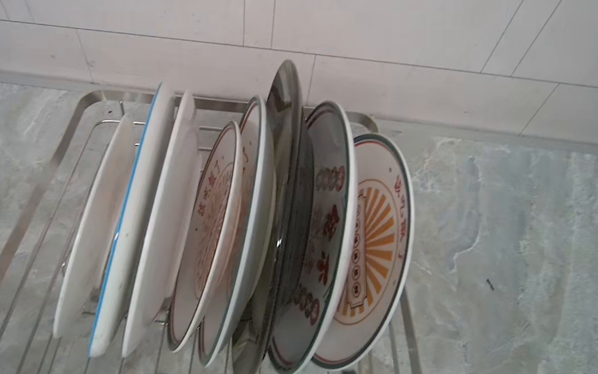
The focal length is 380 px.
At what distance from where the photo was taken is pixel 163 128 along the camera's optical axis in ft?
0.747

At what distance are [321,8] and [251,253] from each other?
13.79 inches

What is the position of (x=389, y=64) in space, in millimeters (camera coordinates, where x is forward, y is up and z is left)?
(525, 151, -115)

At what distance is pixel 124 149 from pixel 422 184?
370mm

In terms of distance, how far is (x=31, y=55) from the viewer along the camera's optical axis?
20.55 inches

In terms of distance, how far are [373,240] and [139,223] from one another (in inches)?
7.05

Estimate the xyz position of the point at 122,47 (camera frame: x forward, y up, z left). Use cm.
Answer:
(51.2, 18.7, 25.6)

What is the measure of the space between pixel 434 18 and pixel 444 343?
1.109ft

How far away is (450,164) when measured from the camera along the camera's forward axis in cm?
53.2

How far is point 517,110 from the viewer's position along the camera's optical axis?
0.576 meters

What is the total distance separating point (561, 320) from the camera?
1.422ft

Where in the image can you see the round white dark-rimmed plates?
[221,224]

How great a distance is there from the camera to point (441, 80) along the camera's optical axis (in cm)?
54.4

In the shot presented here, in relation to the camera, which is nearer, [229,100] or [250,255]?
[250,255]

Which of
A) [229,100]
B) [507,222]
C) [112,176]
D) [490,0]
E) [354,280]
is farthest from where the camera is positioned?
[229,100]

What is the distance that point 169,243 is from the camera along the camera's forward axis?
233 mm

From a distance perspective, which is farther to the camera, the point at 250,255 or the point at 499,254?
the point at 499,254

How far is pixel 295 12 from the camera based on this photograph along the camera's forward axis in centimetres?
47.1
